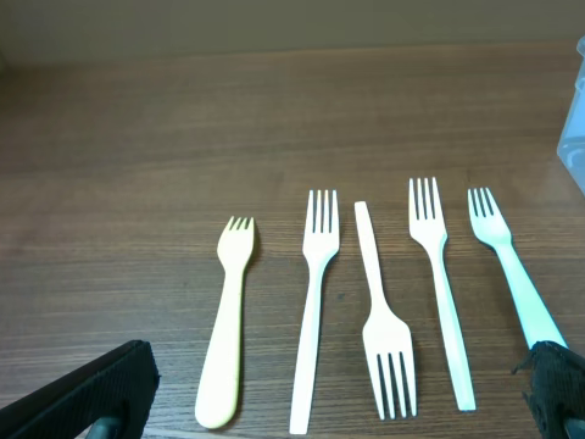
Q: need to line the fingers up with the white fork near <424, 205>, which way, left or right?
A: right
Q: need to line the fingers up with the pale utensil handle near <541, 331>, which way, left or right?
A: right
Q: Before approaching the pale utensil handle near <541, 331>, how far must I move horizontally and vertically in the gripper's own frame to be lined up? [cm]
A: right: 11.7 cm, down: 8.9 cm
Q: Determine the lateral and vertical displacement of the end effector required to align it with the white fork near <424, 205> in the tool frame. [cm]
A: right: 6.4 cm, down: 5.8 cm
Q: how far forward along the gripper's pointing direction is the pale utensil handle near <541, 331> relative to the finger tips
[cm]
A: about 11.0 cm
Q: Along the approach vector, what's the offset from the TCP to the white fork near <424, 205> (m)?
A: about 0.223 m
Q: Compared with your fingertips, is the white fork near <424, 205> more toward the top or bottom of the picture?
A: top
